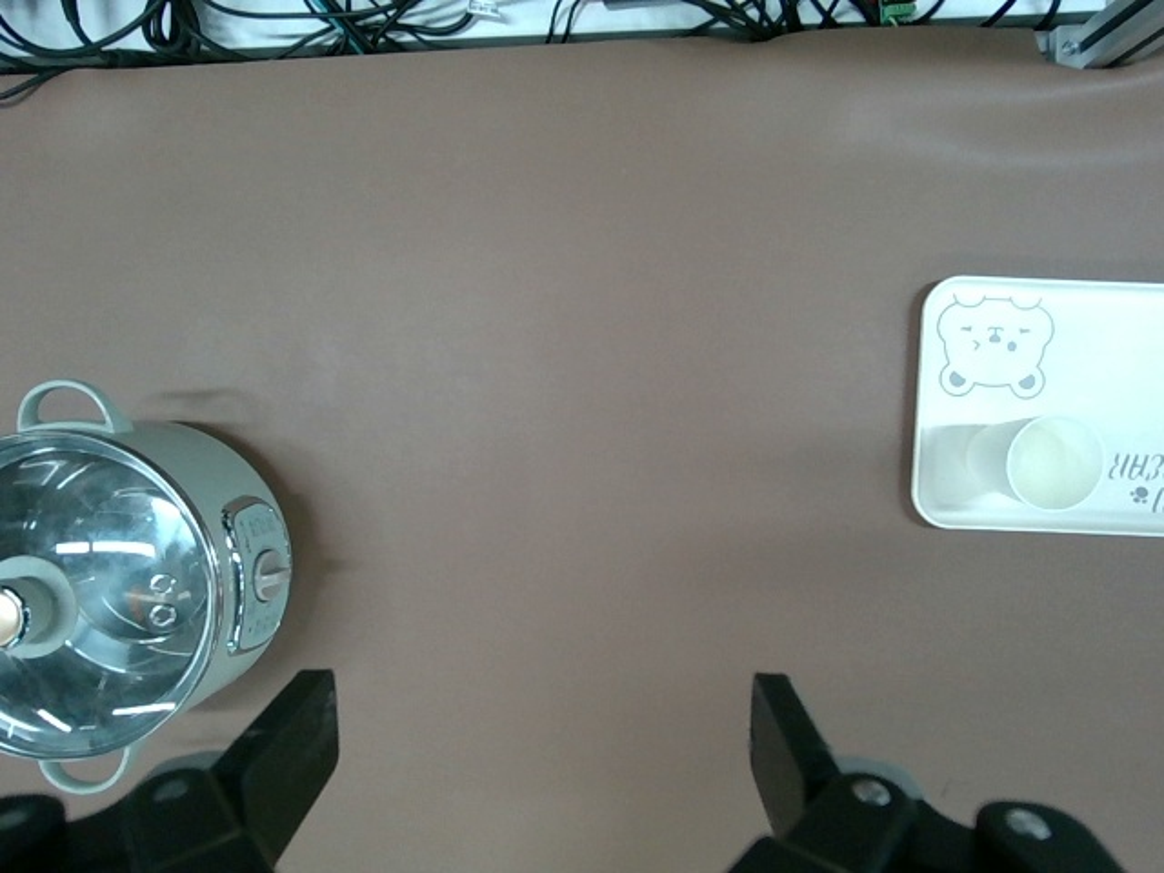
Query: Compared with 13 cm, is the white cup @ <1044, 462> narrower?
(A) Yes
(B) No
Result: (A)
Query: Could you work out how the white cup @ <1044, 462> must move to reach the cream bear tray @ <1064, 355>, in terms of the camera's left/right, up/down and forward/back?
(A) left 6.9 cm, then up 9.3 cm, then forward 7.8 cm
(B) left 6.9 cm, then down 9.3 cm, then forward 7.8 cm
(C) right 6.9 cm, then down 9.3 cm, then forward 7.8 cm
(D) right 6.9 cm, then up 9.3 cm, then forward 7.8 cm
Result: (D)
